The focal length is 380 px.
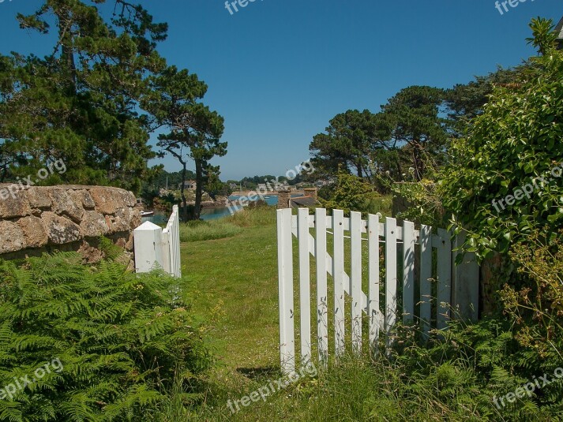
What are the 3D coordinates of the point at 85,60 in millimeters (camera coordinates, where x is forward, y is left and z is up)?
(12403, 6228, 4803)

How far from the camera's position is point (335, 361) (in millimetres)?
2909

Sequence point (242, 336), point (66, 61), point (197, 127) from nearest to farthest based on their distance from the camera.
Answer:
point (242, 336), point (66, 61), point (197, 127)

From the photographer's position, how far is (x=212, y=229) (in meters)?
16.0

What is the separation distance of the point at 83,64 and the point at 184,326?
12606 mm

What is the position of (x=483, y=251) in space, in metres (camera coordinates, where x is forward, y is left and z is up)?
(2.34, -1.25, -0.25)

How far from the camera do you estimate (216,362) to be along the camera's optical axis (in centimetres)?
272

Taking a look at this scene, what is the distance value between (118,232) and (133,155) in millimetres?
9414

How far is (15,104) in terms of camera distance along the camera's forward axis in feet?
34.8

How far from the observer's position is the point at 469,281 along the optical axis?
289cm

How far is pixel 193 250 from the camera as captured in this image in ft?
39.1

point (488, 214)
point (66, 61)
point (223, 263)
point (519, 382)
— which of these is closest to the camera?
point (519, 382)

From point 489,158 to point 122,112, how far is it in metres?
15.8

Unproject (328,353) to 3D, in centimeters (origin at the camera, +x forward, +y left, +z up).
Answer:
(328, -41, -122)

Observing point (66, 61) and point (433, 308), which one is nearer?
point (433, 308)

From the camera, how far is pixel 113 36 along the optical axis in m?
13.1

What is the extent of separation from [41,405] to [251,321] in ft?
11.0

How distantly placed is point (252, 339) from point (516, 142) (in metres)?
3.35

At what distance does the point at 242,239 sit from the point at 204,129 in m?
12.2

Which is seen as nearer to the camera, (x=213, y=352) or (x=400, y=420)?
(x=400, y=420)

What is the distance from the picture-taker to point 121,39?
1203 cm

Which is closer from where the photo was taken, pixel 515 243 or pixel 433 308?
pixel 515 243

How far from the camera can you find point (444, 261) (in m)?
2.98
